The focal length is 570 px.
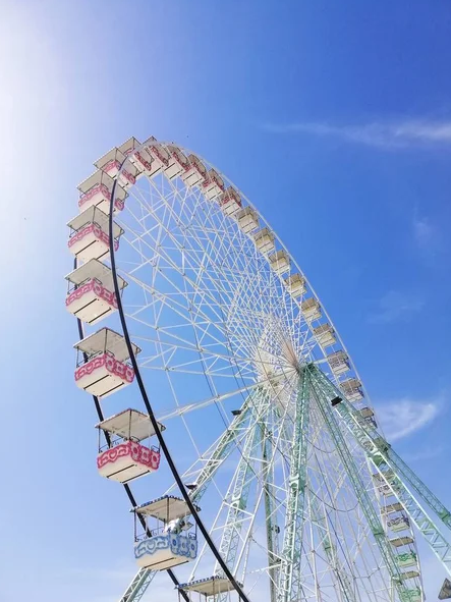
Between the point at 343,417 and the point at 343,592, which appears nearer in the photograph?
the point at 343,592

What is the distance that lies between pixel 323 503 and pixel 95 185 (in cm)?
1224

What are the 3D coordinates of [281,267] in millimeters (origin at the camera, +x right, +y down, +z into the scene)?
(2504, -1502, 25452)

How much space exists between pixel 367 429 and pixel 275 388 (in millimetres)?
3489

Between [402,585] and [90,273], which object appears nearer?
[90,273]

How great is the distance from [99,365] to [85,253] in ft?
13.1

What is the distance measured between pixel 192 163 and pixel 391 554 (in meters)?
15.9

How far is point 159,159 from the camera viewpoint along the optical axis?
20476mm

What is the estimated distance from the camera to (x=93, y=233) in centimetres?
1660

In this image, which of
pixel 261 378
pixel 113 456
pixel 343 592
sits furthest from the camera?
pixel 261 378

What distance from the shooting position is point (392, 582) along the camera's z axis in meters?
19.6

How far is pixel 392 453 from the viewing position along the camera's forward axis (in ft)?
64.8

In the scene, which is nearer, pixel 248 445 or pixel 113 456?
pixel 113 456

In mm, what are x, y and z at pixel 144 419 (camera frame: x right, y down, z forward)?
(-2019, 2929, 14116)

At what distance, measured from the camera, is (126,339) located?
12.1 meters

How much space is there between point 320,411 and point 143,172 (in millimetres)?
10311

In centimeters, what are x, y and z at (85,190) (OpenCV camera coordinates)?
(-459, -359, 1862)

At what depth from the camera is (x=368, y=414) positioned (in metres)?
26.7

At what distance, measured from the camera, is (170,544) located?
1249cm

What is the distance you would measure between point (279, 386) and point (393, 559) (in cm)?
714

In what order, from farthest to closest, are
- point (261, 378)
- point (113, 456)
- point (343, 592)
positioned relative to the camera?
point (261, 378) > point (343, 592) > point (113, 456)

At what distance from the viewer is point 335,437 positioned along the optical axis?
18914mm

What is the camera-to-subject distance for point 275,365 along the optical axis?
1957 cm
